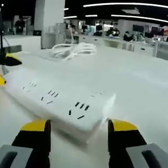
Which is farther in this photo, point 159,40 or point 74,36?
point 74,36

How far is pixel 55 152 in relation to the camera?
10.3 centimetres

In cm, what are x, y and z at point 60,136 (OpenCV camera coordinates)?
(-2.7, 6.3, 12.3)

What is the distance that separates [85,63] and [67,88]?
0.859 ft

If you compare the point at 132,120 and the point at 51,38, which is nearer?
the point at 132,120

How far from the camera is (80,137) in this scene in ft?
0.39

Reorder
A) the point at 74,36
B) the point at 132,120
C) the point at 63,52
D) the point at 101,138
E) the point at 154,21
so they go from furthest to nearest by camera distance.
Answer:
the point at 154,21 → the point at 74,36 → the point at 63,52 → the point at 132,120 → the point at 101,138

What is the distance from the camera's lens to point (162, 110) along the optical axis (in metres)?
0.17

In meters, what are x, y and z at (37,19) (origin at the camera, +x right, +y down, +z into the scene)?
(-1.893, -2.605, 3.816)

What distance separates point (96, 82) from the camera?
0.27m

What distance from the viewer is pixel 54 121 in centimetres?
13.1

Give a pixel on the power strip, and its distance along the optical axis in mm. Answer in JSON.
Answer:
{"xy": [61, 101], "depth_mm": 145}

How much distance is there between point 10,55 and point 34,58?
0.21 m

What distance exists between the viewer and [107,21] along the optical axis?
173.54 inches

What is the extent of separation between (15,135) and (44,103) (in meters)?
0.06

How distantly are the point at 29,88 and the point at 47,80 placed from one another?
3.5cm

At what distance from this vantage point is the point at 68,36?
3257 millimetres

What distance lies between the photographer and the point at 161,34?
3588 millimetres
